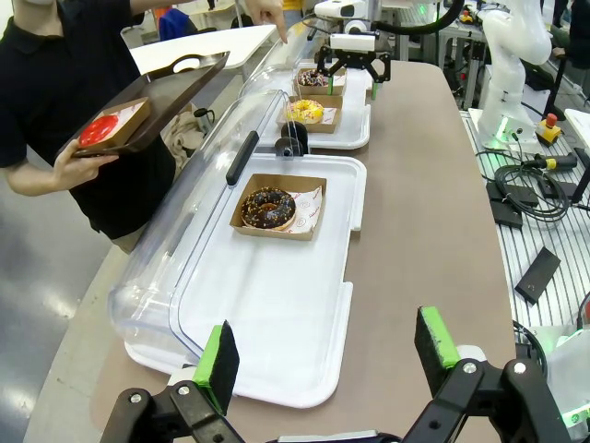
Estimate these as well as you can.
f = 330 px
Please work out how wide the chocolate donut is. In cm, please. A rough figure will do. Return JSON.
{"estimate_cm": 9}
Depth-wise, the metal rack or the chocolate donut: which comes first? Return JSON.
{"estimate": "chocolate donut"}
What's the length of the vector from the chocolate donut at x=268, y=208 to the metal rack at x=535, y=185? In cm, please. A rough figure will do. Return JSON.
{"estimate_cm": 75}
